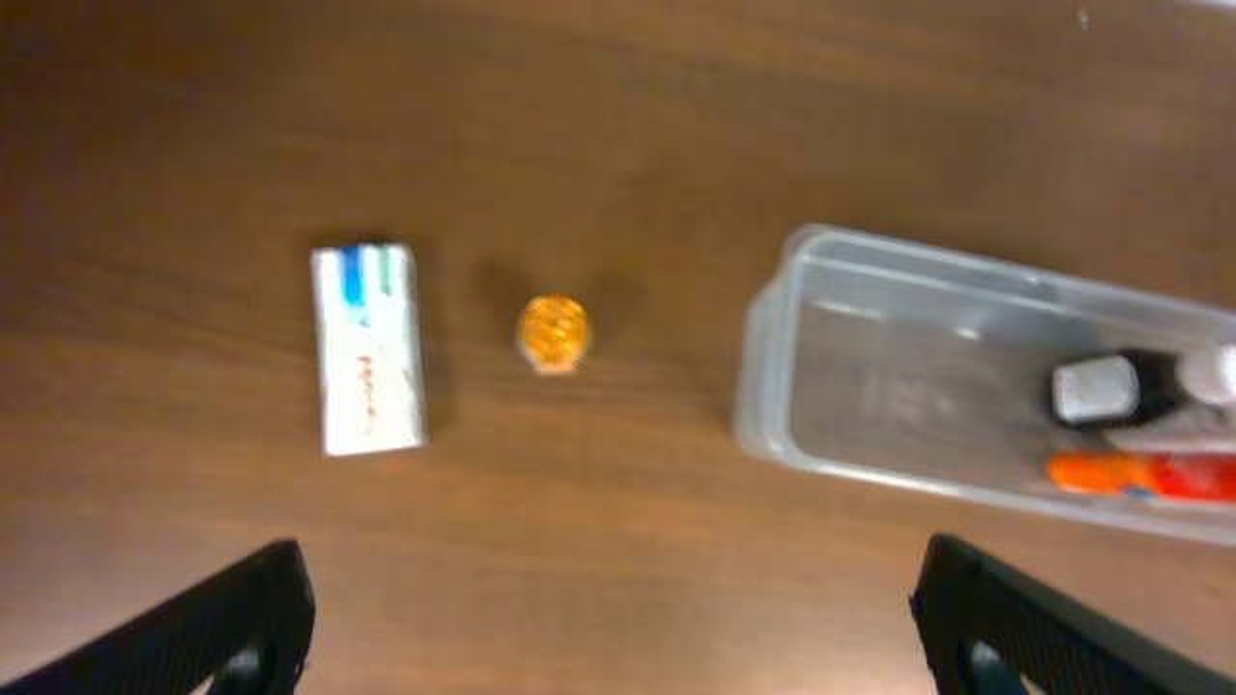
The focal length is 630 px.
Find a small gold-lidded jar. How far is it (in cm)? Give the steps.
Position in the image: (555, 331)
Opposite edges: (553, 296), (553, 373)
Span in pixels = 373 - 296 = 77 px
Real span ≈ 4.6 cm
Distance from the camera = focal length × real span / span in pixels = 630 × 4.6 / 77 = 37.6 cm
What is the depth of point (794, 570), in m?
0.40
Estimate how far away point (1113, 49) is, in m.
0.53
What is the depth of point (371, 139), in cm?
42.7
